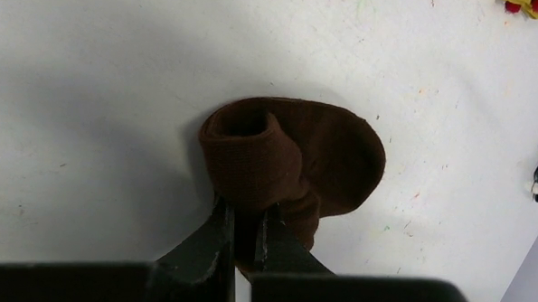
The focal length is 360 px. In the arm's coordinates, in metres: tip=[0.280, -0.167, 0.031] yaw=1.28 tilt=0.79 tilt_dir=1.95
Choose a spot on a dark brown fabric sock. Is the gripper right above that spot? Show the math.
Dark brown fabric sock: pixel (255, 171)
Going straight down, the gripper lands at: (222, 180)
Offset right in the image ≈ -0.008 m (measured parallel to the ground, though from here the point appears right of the landing spot)
Offset up in the image ≈ 0.022 m
Image right, in the arm's axes = (cos(yaw), sin(yaw)) = (cos(1.28), sin(1.28)) = (0.287, 0.958)
Image up, in the arm's axes = (-sin(yaw), cos(yaw)) = (-0.958, 0.287)
Move = offset right * image right + offset up * image up = -0.008 * (0.287, 0.958) + 0.022 * (-0.958, 0.287) = (-0.023, -0.001) m
New position = tip + move = (0.280, -0.167) + (-0.023, -0.001) = (0.257, -0.168) m
Distance to move = sqrt((-0.023)^2 + (-0.001)^2) = 0.023 m
Lined up (within 0.02 m)? 0.023 >= 0.02, so no
